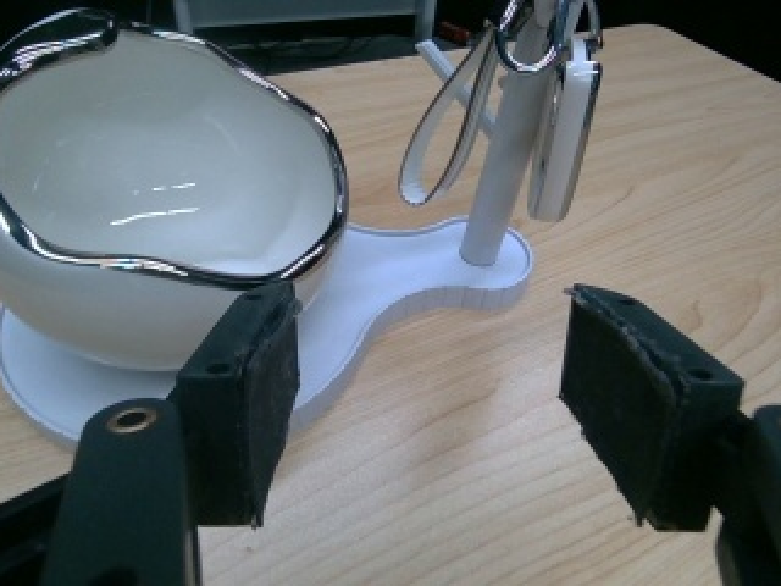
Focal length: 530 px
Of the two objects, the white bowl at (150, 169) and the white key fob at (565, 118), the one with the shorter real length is the white key fob.
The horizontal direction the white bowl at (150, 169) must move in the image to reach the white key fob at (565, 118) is right.
